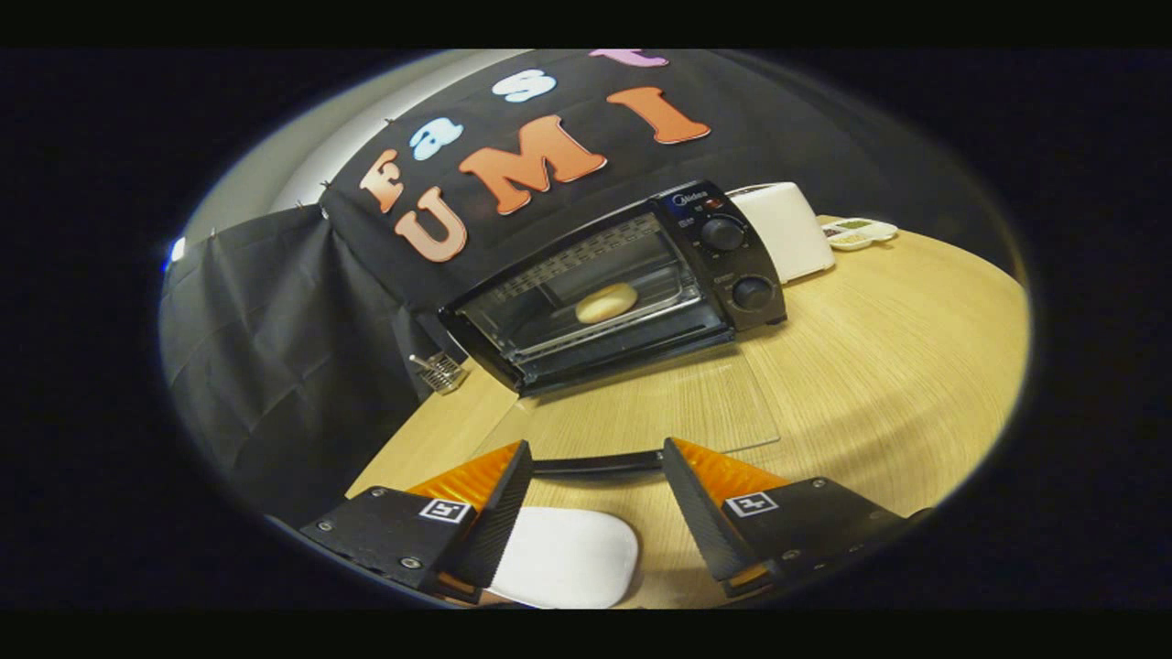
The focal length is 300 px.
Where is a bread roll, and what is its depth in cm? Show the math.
Location: (608, 303)
Edge pixels: (576, 317), (636, 290)
Apparent span = sqrt((636 - 576)^2 + (317 - 290)^2) = 66 px
Real span ≈ 7.7 cm
Distance = focal length * real span / apparent span = 300 * 7.7 / 66 = 35.0 cm
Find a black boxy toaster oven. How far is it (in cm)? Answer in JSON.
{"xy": [678, 248], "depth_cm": 23.1}
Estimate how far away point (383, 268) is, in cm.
91.8
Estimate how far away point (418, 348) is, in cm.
107.6
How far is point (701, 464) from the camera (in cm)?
10.9
